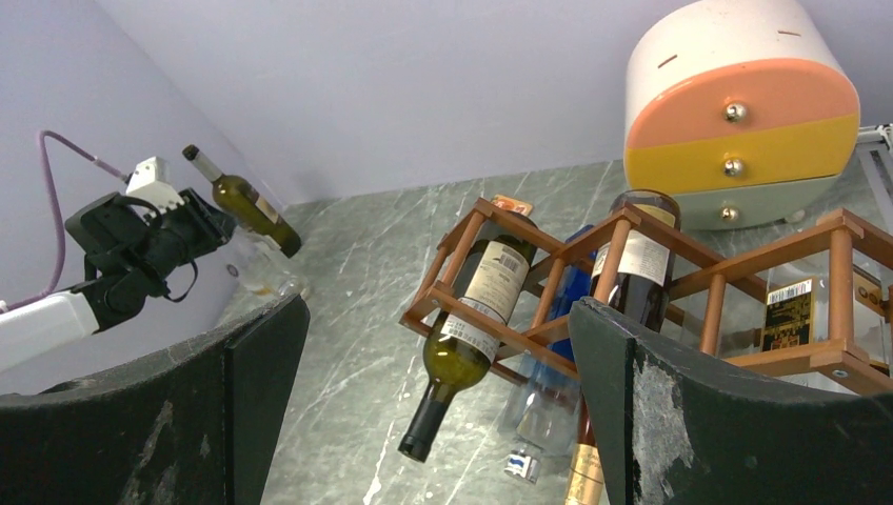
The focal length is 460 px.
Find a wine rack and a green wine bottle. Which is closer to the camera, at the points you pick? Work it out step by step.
Wine rack: at (841, 234), depth ≈ 32.6 cm
Green wine bottle: at (243, 204), depth ≈ 88.4 cm
Depths: 32.6 < 88.4
Closer to the camera: wine rack
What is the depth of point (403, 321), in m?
0.533
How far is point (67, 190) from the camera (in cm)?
75.5
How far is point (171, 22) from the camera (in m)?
0.820
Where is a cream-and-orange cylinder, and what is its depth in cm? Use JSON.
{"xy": [742, 99], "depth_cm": 46.2}
